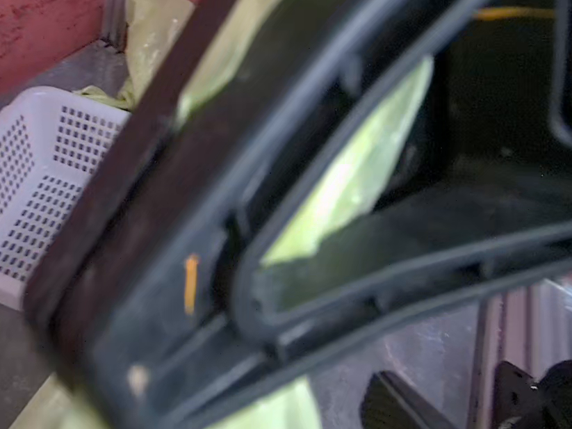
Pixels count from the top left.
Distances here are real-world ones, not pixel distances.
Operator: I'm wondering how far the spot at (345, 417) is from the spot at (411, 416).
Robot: ~19.2 inches
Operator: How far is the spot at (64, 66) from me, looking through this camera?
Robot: It's roughly 28.3 inches from the lens.
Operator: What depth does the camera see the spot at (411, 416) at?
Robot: Its depth is about 3.8 inches.
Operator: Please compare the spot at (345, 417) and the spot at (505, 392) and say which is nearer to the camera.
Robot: Looks like the spot at (345, 417).
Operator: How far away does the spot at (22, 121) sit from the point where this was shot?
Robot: It's 19.6 inches away.
